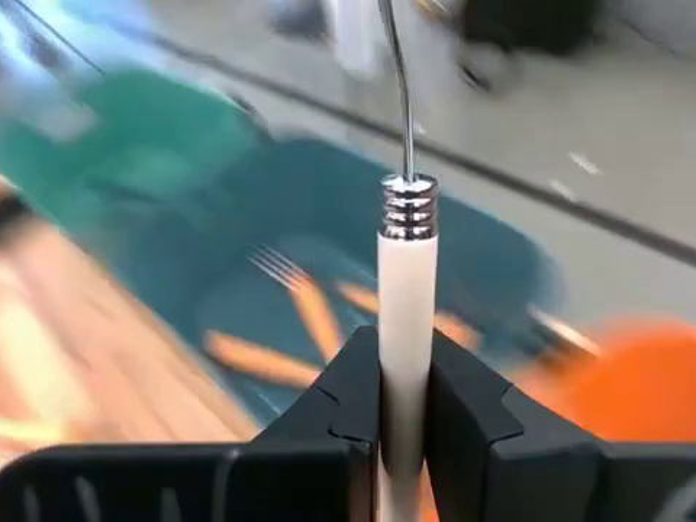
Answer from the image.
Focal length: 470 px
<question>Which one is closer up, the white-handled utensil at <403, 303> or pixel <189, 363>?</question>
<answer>the white-handled utensil at <403, 303></answer>
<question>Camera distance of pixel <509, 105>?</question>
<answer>2.021 m</answer>
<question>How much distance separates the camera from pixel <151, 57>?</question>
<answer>2.931 m</answer>
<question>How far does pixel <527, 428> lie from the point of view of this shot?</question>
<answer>0.062 m</answer>
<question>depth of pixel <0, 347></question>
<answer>0.452 m</answer>
